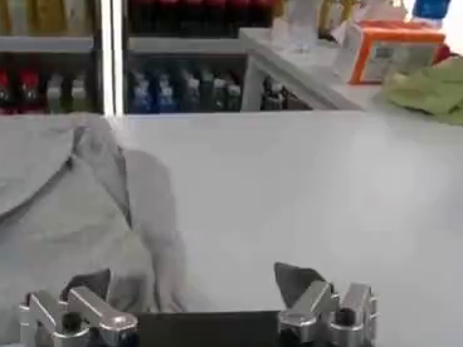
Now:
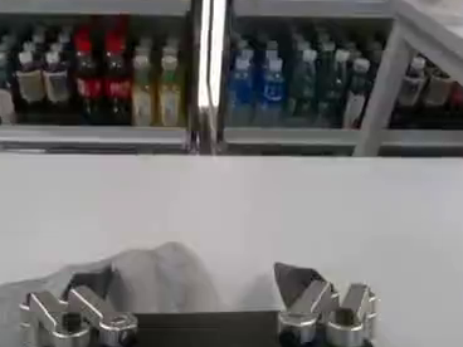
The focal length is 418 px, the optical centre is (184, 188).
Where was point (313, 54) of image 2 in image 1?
[197, 82]
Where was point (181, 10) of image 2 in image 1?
[87, 48]
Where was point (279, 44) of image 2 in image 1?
[169, 76]
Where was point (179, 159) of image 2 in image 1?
[86, 117]
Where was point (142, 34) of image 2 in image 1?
[53, 71]
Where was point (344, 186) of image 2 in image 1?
[186, 125]
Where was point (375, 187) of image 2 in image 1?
[204, 125]
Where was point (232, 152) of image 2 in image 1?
hidden
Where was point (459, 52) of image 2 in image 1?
[282, 67]
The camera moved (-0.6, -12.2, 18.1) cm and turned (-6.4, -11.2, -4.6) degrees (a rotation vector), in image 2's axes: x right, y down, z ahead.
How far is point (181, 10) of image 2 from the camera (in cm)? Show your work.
In image 1: (87, 48)
Lens distortion: small
Corrected for the turn = (87, 48) rotated by (6.4, 11.2, 4.6) degrees = (182, -7)
Parallax in y = -7 - 10 = -17 px
Pixels from centre = -7 - 188 = -195 px
Depth = (focal length * move down - pixels from centre * move ahead) / parallax = (418 * (-12.2) - (-195) * 18.1) / (-17) = (-5099.6 - (-3529.5)) / (-17) = -1570.1 / (-17) = 92.4 cm
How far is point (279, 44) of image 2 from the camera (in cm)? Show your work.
In image 1: (169, 76)
Lens distortion: small
Corrected for the turn = (169, 76) rotated by (6.4, 11.2, 4.6) degrees = (264, 25)
Parallax in y = 25 - 44 = -19 px
Pixels from centre = 25 - 188 = -163 px
Depth = (focal length * move down - pixels from centre * move ahead) / parallax = (418 * (-12.2) - (-163) * 18.1) / (-19) = (-5099.6 - (-2950.3)) / (-19) = -2149.3 / (-19) = 113.1 cm
